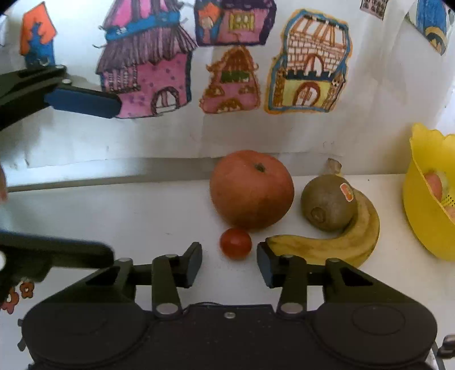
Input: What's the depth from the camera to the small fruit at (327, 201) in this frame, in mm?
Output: About 176 millimeters.
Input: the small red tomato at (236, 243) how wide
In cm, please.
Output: Around 2.5 centimeters across.
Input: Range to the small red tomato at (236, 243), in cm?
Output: Estimated at 15.8 centimeters.
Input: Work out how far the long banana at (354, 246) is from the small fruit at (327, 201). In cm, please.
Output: Around 4.7 centimeters, point to point.
